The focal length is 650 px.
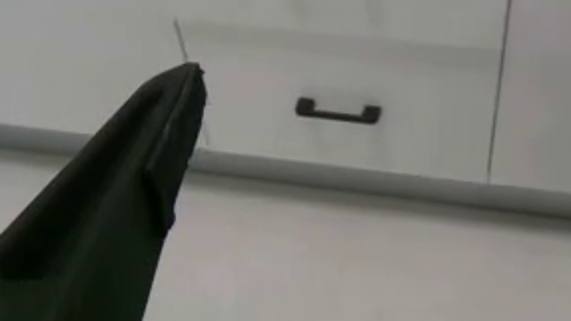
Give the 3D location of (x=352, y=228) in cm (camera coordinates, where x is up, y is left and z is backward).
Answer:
(-9.0, -9.0, -87.1)

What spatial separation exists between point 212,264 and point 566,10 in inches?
20.97

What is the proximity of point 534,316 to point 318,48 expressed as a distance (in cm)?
40.0

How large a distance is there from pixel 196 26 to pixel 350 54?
174mm

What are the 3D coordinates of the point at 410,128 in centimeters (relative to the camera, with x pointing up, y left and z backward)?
(3.7, -14.5, -74.9)

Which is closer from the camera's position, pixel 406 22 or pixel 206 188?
pixel 406 22

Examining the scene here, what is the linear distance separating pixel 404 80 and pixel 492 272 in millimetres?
275

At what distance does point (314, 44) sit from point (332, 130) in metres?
0.122

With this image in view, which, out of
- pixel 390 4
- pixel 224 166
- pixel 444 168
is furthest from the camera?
pixel 224 166

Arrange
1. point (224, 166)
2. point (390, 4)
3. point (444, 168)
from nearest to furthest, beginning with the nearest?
point (390, 4), point (444, 168), point (224, 166)

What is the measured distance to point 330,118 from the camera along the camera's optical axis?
75.2 centimetres

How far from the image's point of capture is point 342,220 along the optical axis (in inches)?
34.67

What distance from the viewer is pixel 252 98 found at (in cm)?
79.1

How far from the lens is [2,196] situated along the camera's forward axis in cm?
101.3

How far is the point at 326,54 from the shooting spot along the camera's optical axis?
2.332 feet

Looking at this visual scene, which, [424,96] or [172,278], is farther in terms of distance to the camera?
[172,278]

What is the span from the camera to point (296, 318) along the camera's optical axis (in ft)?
2.622

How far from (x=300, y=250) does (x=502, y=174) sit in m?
0.277

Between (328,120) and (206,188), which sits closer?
(328,120)

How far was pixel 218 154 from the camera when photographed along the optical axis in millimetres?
916

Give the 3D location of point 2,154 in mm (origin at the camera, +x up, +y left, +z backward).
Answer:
(11, 408, -1062)

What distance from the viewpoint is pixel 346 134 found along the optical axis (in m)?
0.786

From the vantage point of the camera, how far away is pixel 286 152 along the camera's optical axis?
0.832 metres
